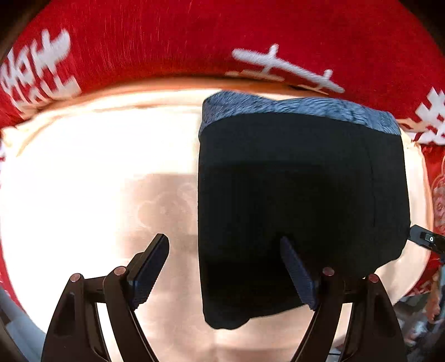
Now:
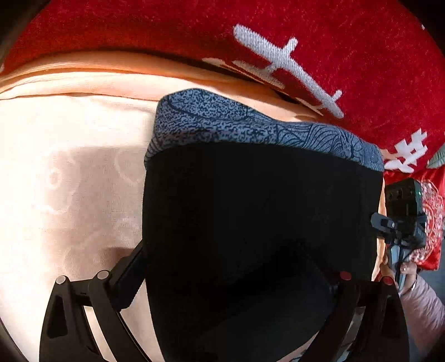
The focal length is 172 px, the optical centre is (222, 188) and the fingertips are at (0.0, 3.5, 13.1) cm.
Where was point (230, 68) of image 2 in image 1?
[244, 76]
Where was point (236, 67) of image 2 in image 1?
[246, 74]
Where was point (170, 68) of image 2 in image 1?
[207, 83]
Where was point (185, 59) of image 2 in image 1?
[216, 76]
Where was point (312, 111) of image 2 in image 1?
[318, 93]
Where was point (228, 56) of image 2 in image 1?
[237, 68]
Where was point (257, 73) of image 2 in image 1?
[262, 75]
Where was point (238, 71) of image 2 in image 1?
[249, 76]
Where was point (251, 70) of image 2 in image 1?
[256, 74]
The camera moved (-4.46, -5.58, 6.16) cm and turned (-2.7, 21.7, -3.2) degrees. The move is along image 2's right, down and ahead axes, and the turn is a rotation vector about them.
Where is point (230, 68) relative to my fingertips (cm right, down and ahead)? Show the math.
Same point in image 1: (244, 76)
Lens distortion: too large to triangulate
Depth by eye ≈ 13.0 cm
Right of the camera ≈ 0.7 cm
Down from the camera ≈ -11.1 cm
Offset = (right, down, depth) - fingertips = (0.7, -11.1, 13.0) - (0.0, 3.5, 13.1) = (0.7, -14.6, -0.1) cm
Between the fingers? no
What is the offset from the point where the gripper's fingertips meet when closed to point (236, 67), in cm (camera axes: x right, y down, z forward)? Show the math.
Same point in image 1: (246, 74)
Lens distortion: too large to triangulate
Depth by eye ≈ 12.6 cm
Right of the camera ≈ 1.2 cm
Down from the camera ≈ -10.8 cm
Offset = (right, down, depth) - fingertips = (1.2, -10.8, 12.6) - (0.0, 3.5, 13.1) = (1.2, -14.3, -0.5) cm
Between the fingers? no
